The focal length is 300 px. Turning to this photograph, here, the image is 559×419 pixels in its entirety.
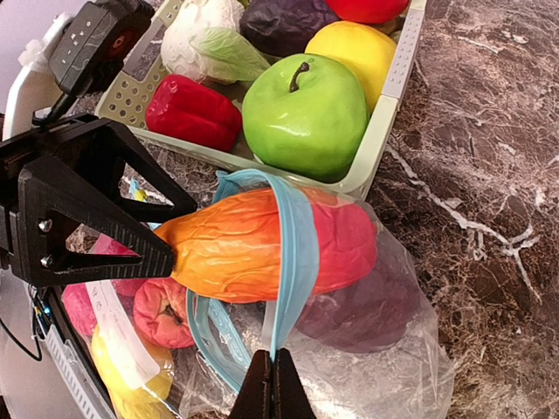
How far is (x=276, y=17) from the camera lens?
22.1 centimetres

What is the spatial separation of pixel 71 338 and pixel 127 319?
0.243 meters

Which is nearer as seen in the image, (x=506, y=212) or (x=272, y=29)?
(x=506, y=212)

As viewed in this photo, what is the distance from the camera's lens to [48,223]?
11.1cm

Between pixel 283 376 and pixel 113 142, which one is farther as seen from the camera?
pixel 113 142

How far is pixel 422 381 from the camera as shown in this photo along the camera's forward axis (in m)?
0.169

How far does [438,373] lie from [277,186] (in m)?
0.179

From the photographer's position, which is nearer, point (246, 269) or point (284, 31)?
point (246, 269)

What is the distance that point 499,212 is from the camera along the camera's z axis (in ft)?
0.580

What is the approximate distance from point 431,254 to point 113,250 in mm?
248

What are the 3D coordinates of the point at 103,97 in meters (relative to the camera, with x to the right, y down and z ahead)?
(-0.185, -0.124, 0.279)

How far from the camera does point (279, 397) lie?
2.55 inches

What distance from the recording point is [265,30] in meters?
0.230

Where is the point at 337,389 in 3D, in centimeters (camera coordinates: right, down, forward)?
(4.8, 12.9, 18.5)

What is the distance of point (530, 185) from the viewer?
0.553 feet

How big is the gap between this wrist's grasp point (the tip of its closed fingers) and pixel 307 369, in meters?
0.119

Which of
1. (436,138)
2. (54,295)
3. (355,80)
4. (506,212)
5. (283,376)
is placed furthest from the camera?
(54,295)

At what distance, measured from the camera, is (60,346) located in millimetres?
341

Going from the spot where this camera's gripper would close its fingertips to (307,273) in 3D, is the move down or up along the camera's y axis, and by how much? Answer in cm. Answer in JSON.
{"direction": "up", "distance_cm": 3.2}

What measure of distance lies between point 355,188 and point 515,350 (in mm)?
172

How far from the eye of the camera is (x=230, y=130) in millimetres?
259

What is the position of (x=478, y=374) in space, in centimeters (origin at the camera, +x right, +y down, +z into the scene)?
(14.7, 11.6, 15.5)

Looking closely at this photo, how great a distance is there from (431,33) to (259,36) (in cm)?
16.9

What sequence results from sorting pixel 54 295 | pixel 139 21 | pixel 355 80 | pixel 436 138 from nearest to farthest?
pixel 139 21 < pixel 355 80 < pixel 436 138 < pixel 54 295

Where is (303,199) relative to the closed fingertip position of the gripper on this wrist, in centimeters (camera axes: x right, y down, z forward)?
(1.2, -5.6, 1.9)

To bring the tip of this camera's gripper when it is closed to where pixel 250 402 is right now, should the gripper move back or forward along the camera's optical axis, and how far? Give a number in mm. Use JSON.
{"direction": "back", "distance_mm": 31}

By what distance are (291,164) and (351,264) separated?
0.068 meters
